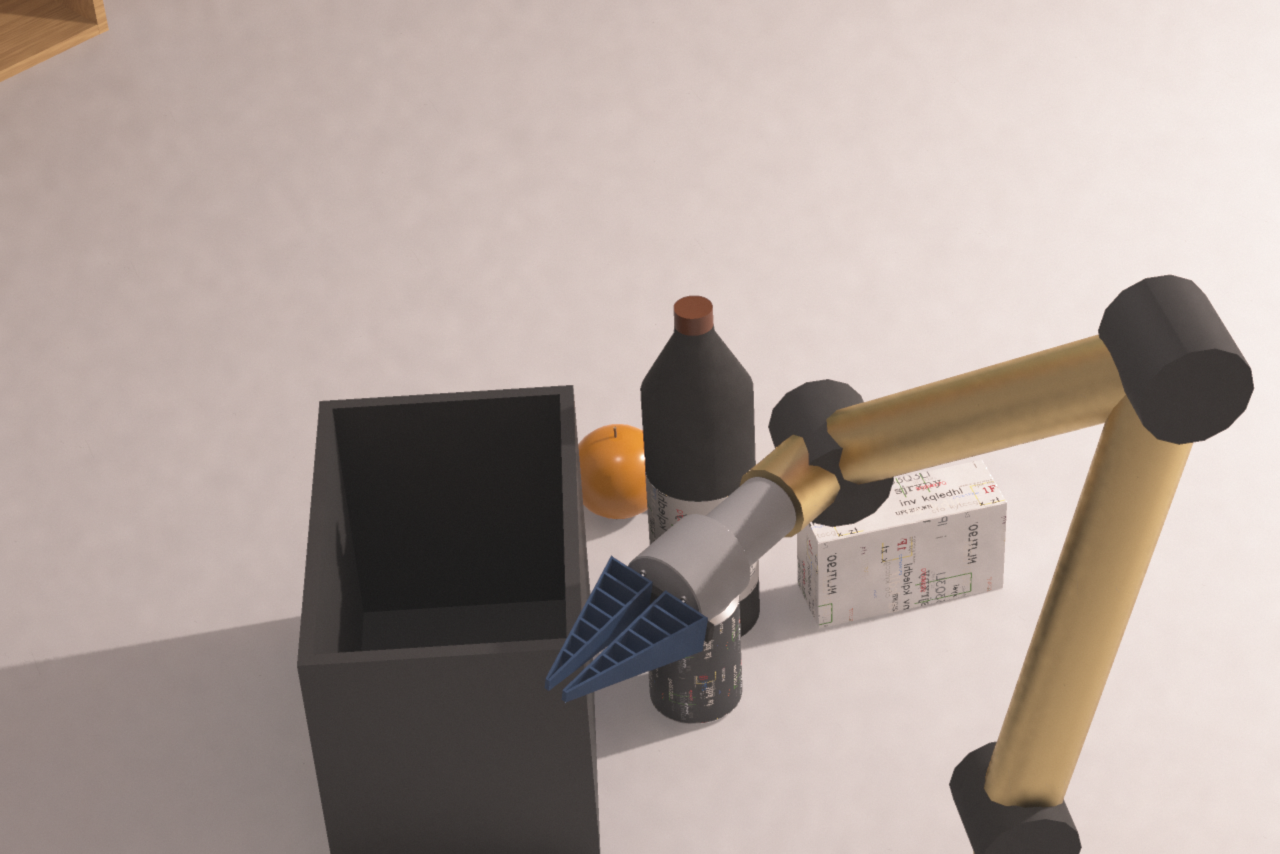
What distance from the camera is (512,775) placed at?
6.435ft

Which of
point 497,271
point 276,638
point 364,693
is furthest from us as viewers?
point 497,271

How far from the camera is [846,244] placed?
263.0 centimetres

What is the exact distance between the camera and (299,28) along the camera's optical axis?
3006 mm

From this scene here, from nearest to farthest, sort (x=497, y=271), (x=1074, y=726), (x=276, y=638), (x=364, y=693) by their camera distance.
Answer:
(x=1074, y=726), (x=364, y=693), (x=276, y=638), (x=497, y=271)

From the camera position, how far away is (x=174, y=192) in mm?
2760

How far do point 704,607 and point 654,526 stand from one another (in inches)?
15.43

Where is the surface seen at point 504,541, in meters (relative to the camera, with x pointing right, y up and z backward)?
(-0.111, -0.094, -2.203)

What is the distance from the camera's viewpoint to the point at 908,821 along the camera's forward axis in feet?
6.69

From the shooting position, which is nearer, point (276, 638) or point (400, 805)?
point (400, 805)

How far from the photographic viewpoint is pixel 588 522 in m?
2.33

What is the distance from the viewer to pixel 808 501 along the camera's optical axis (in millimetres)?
1835

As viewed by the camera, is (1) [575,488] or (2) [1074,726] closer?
(2) [1074,726]

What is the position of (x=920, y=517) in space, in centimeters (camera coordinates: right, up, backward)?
(22.5, -7.3, -216.6)

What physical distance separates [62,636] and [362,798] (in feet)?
1.32

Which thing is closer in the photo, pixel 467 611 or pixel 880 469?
pixel 880 469

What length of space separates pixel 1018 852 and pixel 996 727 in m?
0.29

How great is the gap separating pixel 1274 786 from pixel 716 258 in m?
0.83

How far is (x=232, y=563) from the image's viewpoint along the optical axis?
2307 mm

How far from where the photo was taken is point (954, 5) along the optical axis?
9.761 feet

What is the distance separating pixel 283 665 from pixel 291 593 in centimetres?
8.7

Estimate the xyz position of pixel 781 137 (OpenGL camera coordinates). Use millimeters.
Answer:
(146, 299, -2785)

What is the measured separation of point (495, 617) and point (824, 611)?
272mm
